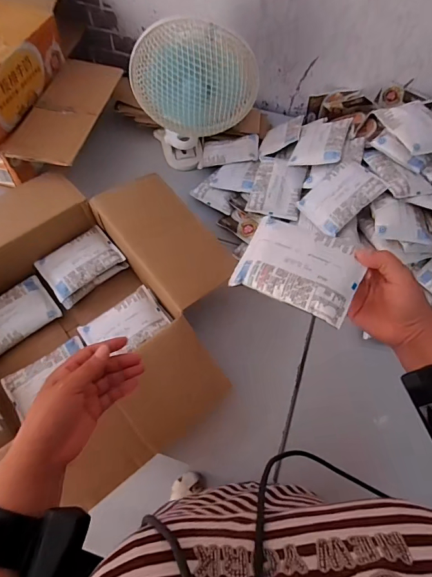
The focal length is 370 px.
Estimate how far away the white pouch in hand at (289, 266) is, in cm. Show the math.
Edge pixels: (245, 248), (355, 292)
Real size ≈ 12.8 cm
Size in the image = √((355 − 245)² + (292 − 248)²) = 118 px
Distance = focal length × real size / size in the image = 370 × 12.8 / 118 = 40.1 cm
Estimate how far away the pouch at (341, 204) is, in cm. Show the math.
Edge pixels: (311, 223), (369, 170)
Real size ≈ 13.9 cm
Size in the image = √((369 − 311)² + (223 − 170)²) = 79 px
Distance = focal length × real size / size in the image = 370 × 13.9 / 79 = 65.1 cm
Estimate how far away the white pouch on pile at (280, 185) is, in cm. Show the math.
Edge pixels: (283, 159), (271, 216)
Real size ≈ 11.2 cm
Size in the image = √((283 − 271)² + (216 − 159)²) = 58 px
Distance = focal length × real size / size in the image = 370 × 11.2 / 58 = 71.4 cm
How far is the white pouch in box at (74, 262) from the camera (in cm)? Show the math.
Edge pixels: (49, 287), (110, 240)
Real size ≈ 13.9 cm
Size in the image = √((110 − 49)² + (287 − 240)²) = 77 px
Distance = focal length × real size / size in the image = 370 × 13.9 / 77 = 66.8 cm
